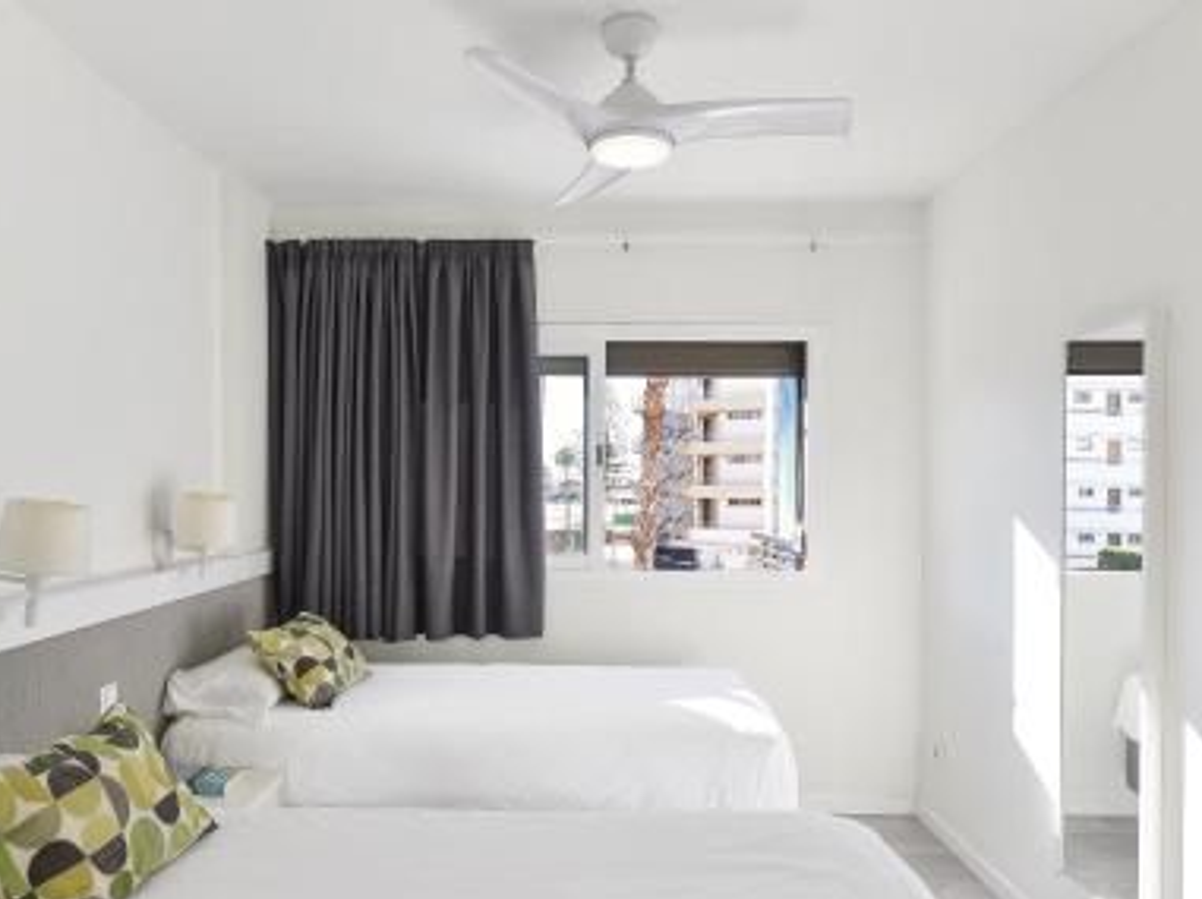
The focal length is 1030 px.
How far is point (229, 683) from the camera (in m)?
3.277
